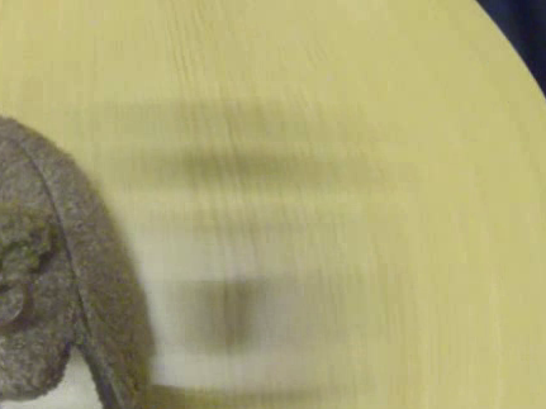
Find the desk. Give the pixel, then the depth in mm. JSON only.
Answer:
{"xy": [347, 157], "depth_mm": 228}

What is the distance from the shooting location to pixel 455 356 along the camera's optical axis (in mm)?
203

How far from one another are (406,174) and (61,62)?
0.219m

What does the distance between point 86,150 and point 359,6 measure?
9.76 inches

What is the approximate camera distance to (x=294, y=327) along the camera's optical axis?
0.186m

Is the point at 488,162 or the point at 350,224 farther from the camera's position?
the point at 488,162

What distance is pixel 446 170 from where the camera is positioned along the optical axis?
0.245 meters

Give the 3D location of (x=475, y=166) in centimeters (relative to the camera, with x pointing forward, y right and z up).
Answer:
(25.4, 14.2, 3.2)

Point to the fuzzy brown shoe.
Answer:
(24, 284)

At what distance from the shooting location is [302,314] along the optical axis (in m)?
0.190

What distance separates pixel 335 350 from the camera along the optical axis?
0.187m

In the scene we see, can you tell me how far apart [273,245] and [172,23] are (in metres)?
0.175

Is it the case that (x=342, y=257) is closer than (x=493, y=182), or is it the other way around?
(x=342, y=257)

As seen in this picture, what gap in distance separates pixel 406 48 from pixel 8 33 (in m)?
0.285

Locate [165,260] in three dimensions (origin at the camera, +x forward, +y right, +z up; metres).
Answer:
(0.183, -0.049, -0.030)

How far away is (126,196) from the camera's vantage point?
18.9 centimetres

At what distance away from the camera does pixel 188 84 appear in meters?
0.222

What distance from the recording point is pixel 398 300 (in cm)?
20.5

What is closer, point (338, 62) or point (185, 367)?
point (185, 367)
